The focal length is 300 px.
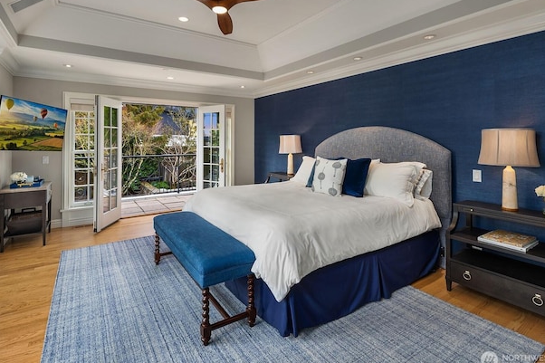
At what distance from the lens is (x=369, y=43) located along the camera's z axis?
11.4 feet

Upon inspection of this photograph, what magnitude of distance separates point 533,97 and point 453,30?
958 millimetres

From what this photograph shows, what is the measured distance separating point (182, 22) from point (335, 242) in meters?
3.37

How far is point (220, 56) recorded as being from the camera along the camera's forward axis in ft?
15.5

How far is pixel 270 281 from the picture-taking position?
7.02ft

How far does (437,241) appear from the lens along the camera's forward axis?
3364 mm

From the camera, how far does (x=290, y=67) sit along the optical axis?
4.75 metres

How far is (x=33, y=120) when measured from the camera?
159 inches

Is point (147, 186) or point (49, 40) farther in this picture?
point (147, 186)

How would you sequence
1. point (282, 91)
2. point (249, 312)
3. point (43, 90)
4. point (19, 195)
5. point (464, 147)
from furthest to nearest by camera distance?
point (282, 91) → point (43, 90) → point (19, 195) → point (464, 147) → point (249, 312)

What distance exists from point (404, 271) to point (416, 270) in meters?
0.24

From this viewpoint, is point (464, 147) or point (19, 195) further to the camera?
point (19, 195)

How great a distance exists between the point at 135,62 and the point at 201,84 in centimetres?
161

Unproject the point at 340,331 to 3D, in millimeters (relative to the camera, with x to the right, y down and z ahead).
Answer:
(508, 1115, 2265)

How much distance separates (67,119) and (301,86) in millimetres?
3838

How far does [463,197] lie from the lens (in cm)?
325

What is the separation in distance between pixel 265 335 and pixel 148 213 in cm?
460

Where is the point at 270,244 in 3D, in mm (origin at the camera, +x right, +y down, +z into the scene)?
(-16, 454, 2188)

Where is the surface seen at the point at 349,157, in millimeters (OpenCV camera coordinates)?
(1107, -337, 4347)

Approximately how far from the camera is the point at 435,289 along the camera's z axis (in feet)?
9.68

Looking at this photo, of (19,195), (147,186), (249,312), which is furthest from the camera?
(147,186)

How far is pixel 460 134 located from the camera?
3242mm

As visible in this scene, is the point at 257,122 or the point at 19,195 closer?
the point at 19,195
